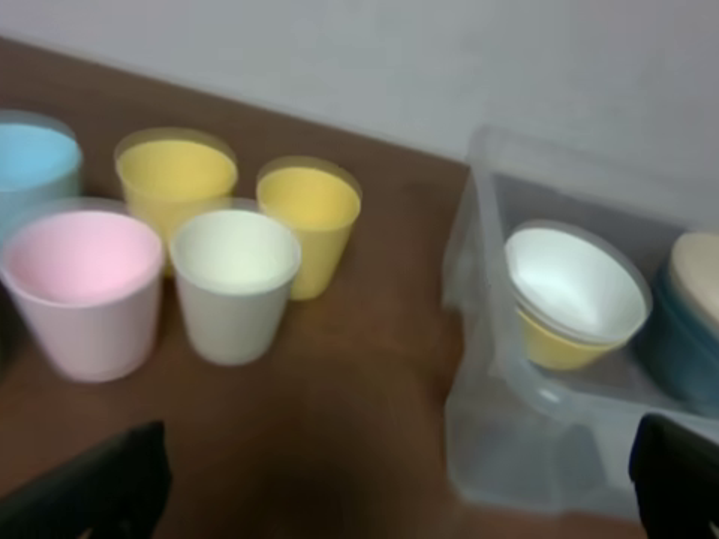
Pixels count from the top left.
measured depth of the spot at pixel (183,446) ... 29.0cm
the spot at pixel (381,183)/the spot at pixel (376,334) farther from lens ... The spot at pixel (381,183)
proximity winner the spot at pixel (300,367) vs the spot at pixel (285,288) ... The spot at pixel (285,288)
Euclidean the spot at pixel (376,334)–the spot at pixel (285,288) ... 11.5cm
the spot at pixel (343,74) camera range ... 59.5cm
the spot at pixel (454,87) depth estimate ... 58.3cm
